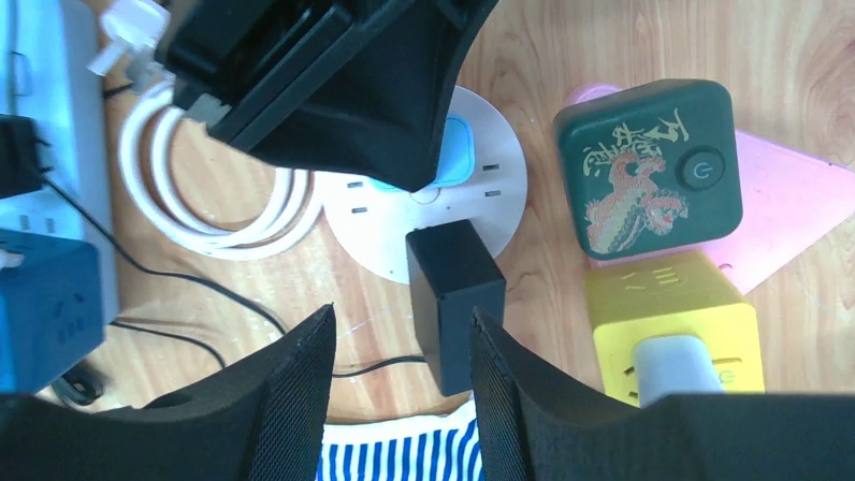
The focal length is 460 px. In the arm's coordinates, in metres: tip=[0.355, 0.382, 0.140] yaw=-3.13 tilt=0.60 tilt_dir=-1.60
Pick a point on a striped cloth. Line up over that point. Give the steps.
Striped cloth: at (397, 466)
Where the gripper would land: (404, 259)
Error right in the image ≈ -0.006 m
Error up in the image ≈ -0.152 m
Image right, in the arm's axes = (cos(yaw), sin(yaw)) = (cos(-3.13), sin(-3.13)) = (-1.000, -0.012)
Image up, in the arm's axes = (-sin(yaw), cos(yaw)) = (0.012, -1.000)
Move = error right × image right + error up × image up = -0.006 × (-1.000, -0.012) + (-0.152) × (0.012, -1.000) = (0.004, 0.152) m
Target = tip + move = (0.355, 0.382) + (0.004, 0.152) = (0.359, 0.534) m
Distance to move = √(0.004² + 0.152²) = 0.152 m
Lined up already (within 0.02 m)? 0.152 ≥ 0.02, so no
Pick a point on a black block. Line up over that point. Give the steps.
Black block: at (454, 274)
Where the gripper would land: (404, 259)
Error right in the image ≈ 0.021 m
Error up in the image ≈ 0.002 m
Image right, in the arm's axes = (cos(yaw), sin(yaw)) = (cos(-3.13), sin(-3.13)) = (-1.000, -0.012)
Image up, in the arm's axes = (-sin(yaw), cos(yaw)) = (0.012, -1.000)
Move = error right × image right + error up × image up = 0.021 × (-1.000, -0.012) + 0.002 × (0.012, -1.000) = (-0.021, -0.002) m
Target = tip + move = (0.355, 0.382) + (-0.021, -0.002) = (0.334, 0.380) m
Distance to move = √((-0.021)² + (-0.002)²) = 0.021 m
Lined up already (within 0.02 m)? 0.021 ≥ 0.02, so no
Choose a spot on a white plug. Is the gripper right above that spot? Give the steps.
White plug: at (135, 34)
Where the gripper would land: (404, 259)
Error right in the image ≈ -0.117 m
Error up in the image ≈ 0.098 m
Image right, in the arm's axes = (cos(yaw), sin(yaw)) = (cos(-3.13), sin(-3.13)) = (-1.000, -0.012)
Image up, in the arm's axes = (-sin(yaw), cos(yaw)) = (0.012, -1.000)
Move = error right × image right + error up × image up = -0.117 × (-1.000, -0.012) + 0.098 × (0.012, -1.000) = (0.118, -0.097) m
Target = tip + move = (0.355, 0.382) + (0.118, -0.097) = (0.473, 0.285) m
Distance to move = √(0.118² + (-0.097)²) = 0.153 m
Lined up (within 0.02 m)? 0.153 ≥ 0.02, so no
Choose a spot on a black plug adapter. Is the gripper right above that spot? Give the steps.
Black plug adapter: at (5, 171)
Where the gripper would land: (404, 259)
Error right in the image ≈ -0.176 m
Error up in the image ≈ 0.041 m
Image right, in the arm's axes = (cos(yaw), sin(yaw)) = (cos(-3.13), sin(-3.13)) = (-1.000, -0.012)
Image up, in the arm's axes = (-sin(yaw), cos(yaw)) = (0.012, -1.000)
Move = error right × image right + error up × image up = -0.176 × (-1.000, -0.012) + 0.041 × (0.012, -1.000) = (0.176, -0.039) m
Target = tip + move = (0.355, 0.382) + (0.176, -0.039) = (0.531, 0.343) m
Distance to move = √(0.176² + (-0.039)²) = 0.180 m
Lined up (within 0.02 m)? 0.180 ≥ 0.02, so no
